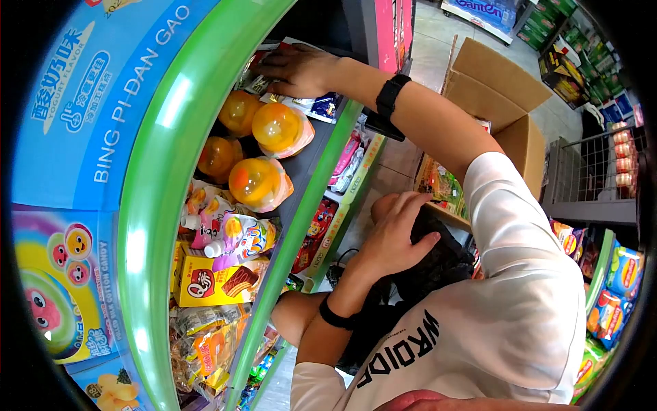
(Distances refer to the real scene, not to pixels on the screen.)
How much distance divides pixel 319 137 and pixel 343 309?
291 mm

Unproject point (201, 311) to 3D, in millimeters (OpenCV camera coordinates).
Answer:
(-215, 179, 262)

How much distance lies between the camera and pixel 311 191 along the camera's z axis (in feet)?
1.222

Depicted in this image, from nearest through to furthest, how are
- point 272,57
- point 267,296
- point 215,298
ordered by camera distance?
point 215,298, point 272,57, point 267,296

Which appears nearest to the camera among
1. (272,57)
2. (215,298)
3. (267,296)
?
(215,298)

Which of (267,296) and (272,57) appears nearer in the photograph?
(272,57)

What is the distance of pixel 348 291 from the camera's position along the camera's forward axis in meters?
0.304

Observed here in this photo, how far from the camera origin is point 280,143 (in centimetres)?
29.2

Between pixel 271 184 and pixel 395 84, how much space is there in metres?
0.221

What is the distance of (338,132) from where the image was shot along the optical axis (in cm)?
36.6

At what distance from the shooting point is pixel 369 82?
256 millimetres

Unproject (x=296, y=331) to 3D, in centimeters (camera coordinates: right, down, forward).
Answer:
(-7.1, 25.4, 35.6)

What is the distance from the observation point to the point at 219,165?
0.317m

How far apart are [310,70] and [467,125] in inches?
9.86

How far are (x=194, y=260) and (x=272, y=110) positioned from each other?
0.242 meters

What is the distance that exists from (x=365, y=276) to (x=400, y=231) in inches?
3.31

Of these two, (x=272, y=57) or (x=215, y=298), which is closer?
(x=215, y=298)

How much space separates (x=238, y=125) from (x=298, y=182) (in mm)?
146

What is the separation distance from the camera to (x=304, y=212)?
1.228 ft

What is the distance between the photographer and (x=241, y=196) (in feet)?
0.918

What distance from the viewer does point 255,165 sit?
0.947 ft

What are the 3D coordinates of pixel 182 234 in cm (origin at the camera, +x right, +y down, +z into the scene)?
(-23.5, 5.0, 26.7)
